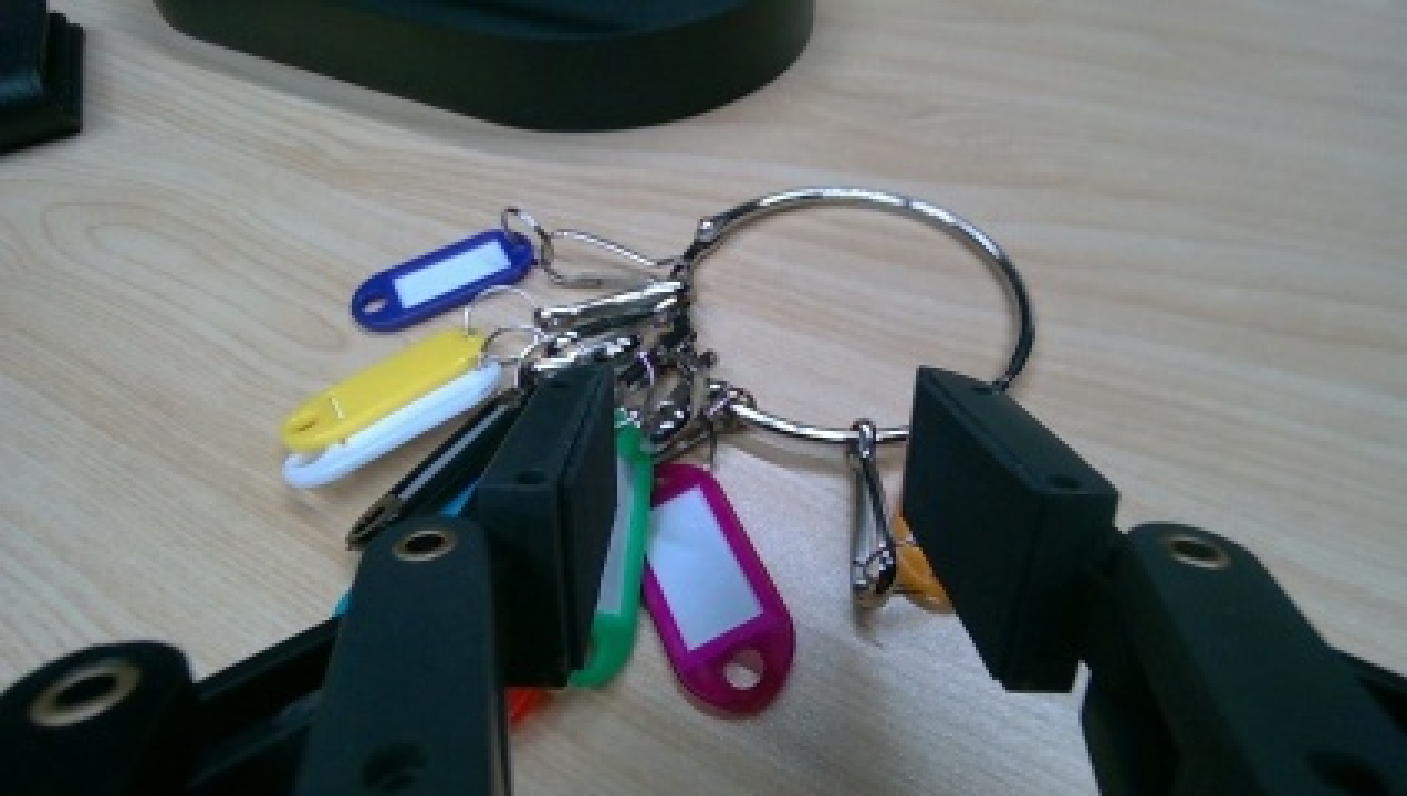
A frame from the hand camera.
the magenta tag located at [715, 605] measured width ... 0.8 inches
